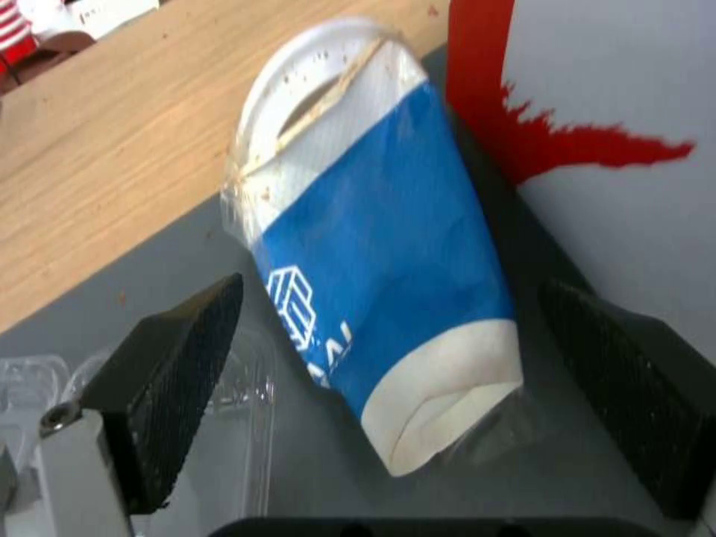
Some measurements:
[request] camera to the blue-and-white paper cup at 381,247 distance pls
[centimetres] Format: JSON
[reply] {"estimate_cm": 13.8}
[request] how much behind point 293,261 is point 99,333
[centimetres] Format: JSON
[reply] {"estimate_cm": 5.4}
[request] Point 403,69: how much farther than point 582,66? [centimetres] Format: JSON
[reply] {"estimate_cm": 3.6}
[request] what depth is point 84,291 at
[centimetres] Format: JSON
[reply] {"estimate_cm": 22.1}
